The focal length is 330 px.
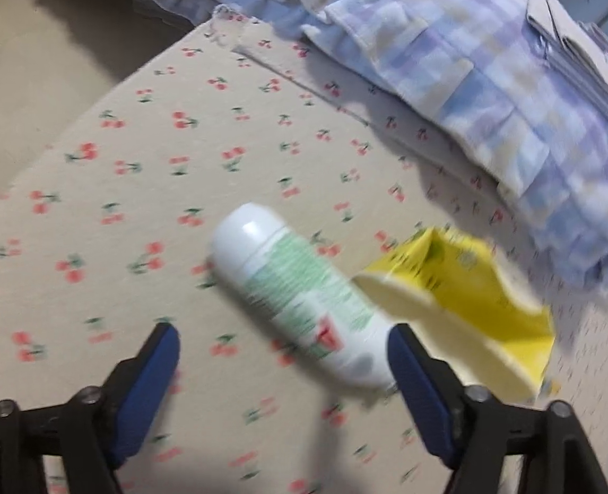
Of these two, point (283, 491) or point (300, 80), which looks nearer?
point (283, 491)

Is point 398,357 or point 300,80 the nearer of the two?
point 398,357

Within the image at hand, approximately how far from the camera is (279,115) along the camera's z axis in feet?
0.703

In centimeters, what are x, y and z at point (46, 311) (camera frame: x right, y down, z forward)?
(-11.9, 3.1, 11.4)

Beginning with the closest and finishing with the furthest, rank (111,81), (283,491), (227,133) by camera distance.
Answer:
(283,491), (227,133), (111,81)

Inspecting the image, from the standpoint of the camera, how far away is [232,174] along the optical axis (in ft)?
0.597

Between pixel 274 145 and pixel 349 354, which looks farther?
pixel 274 145

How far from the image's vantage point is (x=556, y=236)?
0.243 m

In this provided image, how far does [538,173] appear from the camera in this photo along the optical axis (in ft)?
0.690

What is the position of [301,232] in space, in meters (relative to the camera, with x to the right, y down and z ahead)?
(-0.002, -0.008, 0.186)

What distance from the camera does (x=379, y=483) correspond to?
0.482ft

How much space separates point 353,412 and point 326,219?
112mm

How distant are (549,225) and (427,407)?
261mm

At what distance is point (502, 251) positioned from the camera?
26.8cm

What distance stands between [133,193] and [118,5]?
0.888m

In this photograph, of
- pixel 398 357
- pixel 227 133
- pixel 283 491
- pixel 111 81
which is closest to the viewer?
pixel 398 357

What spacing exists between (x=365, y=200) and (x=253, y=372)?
0.132 m

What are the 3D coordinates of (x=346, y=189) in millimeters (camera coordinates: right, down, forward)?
(28, -38, 213)

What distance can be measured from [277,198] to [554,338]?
0.627 ft

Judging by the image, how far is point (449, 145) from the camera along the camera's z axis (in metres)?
0.260

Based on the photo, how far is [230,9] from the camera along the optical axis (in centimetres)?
22.6

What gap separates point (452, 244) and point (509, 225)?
17.4cm

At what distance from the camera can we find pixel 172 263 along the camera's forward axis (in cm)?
15.0
